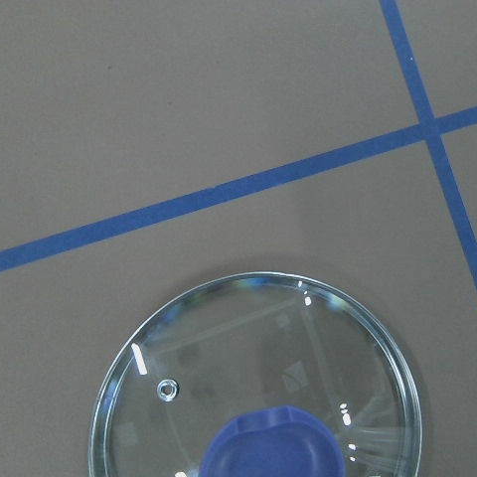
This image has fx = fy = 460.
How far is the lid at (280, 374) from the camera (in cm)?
24.8
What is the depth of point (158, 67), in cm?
25.0
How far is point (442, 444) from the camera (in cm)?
26.7
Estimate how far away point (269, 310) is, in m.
0.25
